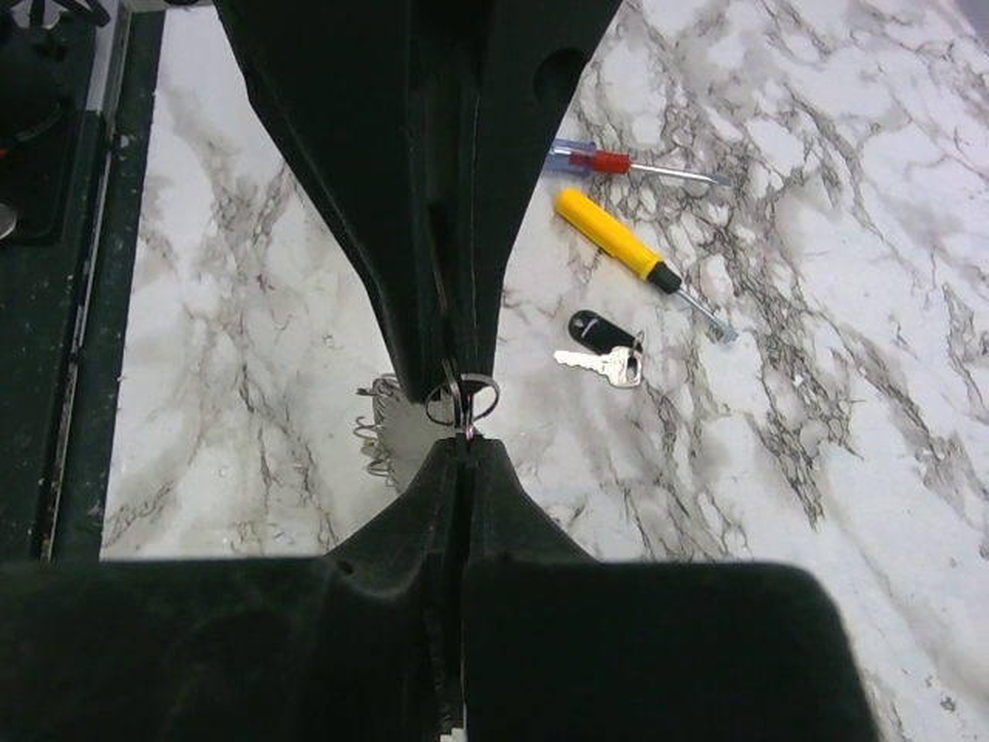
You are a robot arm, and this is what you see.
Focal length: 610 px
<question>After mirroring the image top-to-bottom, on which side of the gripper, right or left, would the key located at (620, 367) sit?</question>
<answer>Right</answer>
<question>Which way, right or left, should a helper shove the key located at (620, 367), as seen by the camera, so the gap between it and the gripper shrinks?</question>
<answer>Left</answer>
